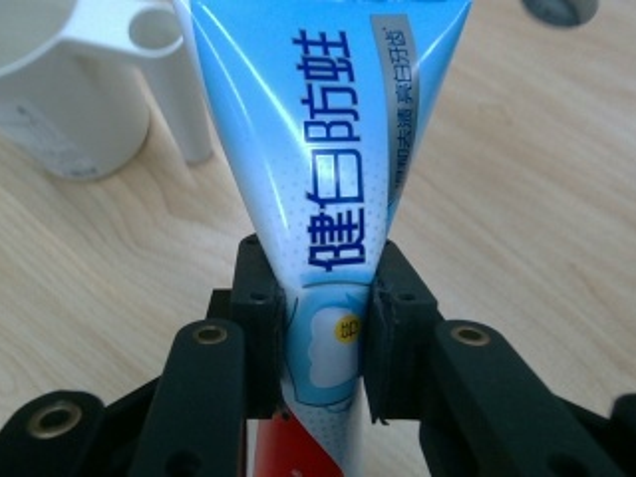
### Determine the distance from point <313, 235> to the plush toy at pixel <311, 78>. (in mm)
Not visible.

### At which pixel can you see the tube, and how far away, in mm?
<322, 150>, 76 mm

